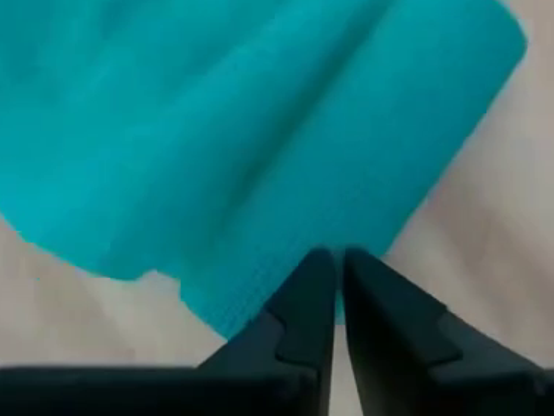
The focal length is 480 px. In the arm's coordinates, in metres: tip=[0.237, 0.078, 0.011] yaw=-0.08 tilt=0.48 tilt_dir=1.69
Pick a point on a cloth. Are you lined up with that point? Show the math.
Cloth: pixel (202, 122)
Where the gripper would land: (343, 263)
Offset right in the image ≈ -0.033 m
Offset up in the image ≈ 0.034 m
Image right, in the arm's axes = (cos(yaw), sin(yaw)) = (cos(-0.08), sin(-0.08)) = (0.997, -0.080)
Image up, in the arm's axes = (-sin(yaw), cos(yaw)) = (0.080, 0.997)
Move = offset right × image right + offset up × image up = -0.033 × (0.997, -0.080) + 0.034 × (0.080, 0.997) = (-0.030, 0.037) m
Goal = tip + move = (0.237, 0.078) + (-0.030, 0.037) = (0.207, 0.115) m
Length of the move = √((-0.030)² + 0.037²) = 0.048 m
Lined up (within 0.02 m)? 0.048 ≥ 0.02, so no
